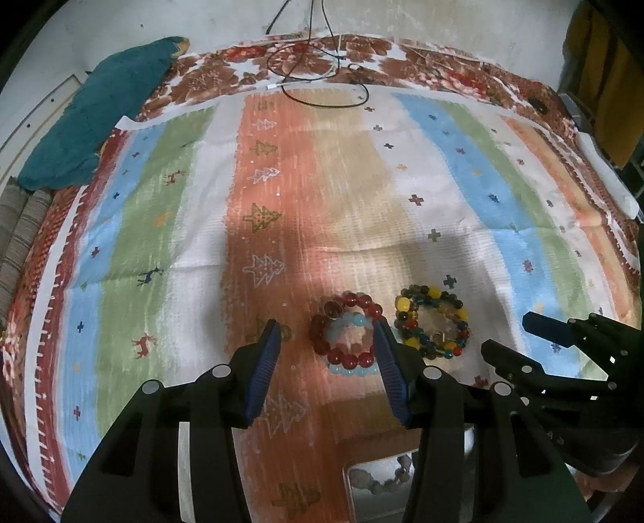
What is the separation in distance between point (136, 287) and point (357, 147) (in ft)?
1.132

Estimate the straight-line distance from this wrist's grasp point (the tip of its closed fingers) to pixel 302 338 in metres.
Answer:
0.083

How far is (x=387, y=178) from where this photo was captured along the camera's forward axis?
303mm

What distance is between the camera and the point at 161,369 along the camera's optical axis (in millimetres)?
182

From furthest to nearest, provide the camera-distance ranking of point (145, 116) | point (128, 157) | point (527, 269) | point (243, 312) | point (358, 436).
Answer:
point (145, 116), point (128, 157), point (527, 269), point (243, 312), point (358, 436)

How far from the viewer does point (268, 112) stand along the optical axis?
372 mm

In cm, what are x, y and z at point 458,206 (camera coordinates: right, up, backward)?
(17.3, 7.8, -28.6)

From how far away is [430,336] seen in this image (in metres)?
0.212

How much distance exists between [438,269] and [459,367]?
0.104 metres

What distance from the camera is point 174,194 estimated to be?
283 millimetres

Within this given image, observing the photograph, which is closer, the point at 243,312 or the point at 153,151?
the point at 243,312

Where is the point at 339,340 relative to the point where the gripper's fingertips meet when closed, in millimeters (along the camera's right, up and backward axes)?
(12, -30, -78)

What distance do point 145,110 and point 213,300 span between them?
592 mm

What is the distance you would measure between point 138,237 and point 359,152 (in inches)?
12.79

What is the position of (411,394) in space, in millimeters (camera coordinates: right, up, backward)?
(28, -42, -69)

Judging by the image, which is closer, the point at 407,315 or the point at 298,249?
the point at 407,315

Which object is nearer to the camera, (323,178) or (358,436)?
(358,436)

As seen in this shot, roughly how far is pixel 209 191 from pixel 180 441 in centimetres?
28.6

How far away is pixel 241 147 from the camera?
32.4cm

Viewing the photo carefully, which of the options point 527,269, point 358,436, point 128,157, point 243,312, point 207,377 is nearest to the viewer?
point 207,377

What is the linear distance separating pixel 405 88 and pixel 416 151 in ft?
0.958

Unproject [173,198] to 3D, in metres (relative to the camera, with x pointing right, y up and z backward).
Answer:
(-0.206, 0.091, -0.279)

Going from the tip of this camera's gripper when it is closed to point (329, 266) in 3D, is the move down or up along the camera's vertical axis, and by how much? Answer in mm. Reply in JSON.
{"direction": "up", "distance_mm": 34}

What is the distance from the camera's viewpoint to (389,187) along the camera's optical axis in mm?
296

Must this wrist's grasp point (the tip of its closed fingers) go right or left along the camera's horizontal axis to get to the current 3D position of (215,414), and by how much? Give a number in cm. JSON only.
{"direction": "left", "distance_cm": 3.1}

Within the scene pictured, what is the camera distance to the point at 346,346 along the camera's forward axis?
20.6cm

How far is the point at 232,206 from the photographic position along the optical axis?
0.270m
